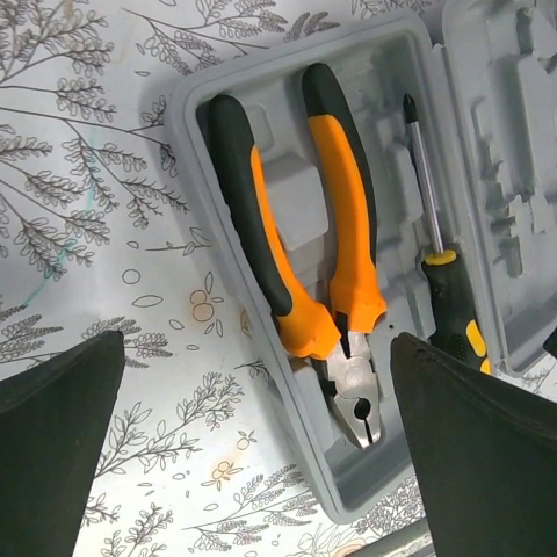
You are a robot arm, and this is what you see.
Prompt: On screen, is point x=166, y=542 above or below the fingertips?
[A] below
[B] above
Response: [A]

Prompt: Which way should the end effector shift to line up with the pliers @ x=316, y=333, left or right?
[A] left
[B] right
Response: [B]

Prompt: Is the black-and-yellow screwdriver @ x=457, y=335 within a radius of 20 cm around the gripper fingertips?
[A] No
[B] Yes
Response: [B]

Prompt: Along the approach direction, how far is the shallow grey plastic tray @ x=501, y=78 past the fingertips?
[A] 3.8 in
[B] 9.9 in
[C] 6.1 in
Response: [C]

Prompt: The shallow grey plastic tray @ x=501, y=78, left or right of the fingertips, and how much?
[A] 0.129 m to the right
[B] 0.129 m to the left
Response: [A]

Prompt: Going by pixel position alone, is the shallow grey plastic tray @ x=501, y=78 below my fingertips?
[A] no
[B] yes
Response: [A]

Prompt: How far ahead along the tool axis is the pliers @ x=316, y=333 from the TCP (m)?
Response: 0.018 m

